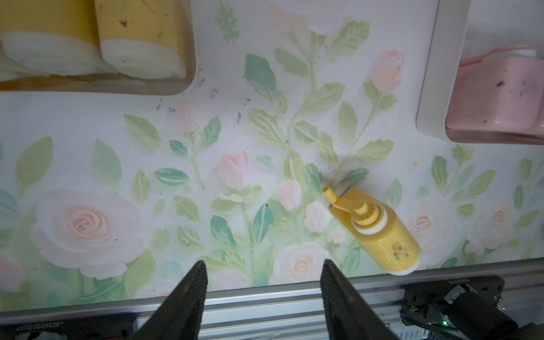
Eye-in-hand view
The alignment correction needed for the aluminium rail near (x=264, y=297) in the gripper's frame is 0.2 centimetres to the left and 19.8 centimetres down.
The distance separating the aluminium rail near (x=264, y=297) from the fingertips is 22.4 centimetres.
